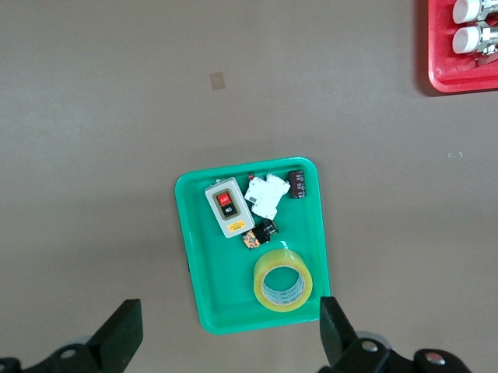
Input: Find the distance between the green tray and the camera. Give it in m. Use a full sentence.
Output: Looking through the camera, the green tray is about 0.604 meters away.
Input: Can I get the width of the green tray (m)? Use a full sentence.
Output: The span of the green tray from edge to edge is 0.264 meters.
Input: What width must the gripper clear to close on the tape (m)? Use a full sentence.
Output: A grasp on the tape requires a jaw opening of about 0.107 meters.
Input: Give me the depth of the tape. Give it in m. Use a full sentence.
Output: In this image, the depth of the tape is roughly 0.580 meters.
